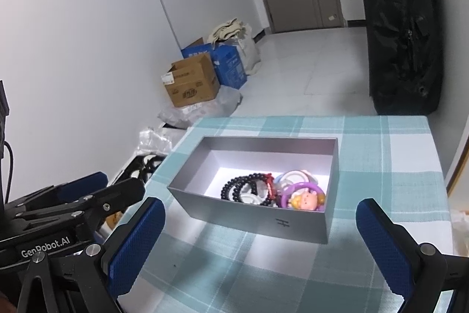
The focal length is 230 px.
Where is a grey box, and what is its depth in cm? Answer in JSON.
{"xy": [219, 159], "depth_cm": 33.3}
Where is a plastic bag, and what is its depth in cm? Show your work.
Location: (223, 105)
Edge pixels: (168, 123), (241, 94)
Apparent size = √((241 − 168)² + (123 − 94)²) = 79 px
Physical size ≈ 45.2 cm
Depth = focal length × physical size / apparent size = 230 × 45.2 / 79 = 131.6 cm
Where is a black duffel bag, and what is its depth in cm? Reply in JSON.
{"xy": [402, 5], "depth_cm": 30.6}
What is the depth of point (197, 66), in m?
1.126
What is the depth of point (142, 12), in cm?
104.5
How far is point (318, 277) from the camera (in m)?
0.182
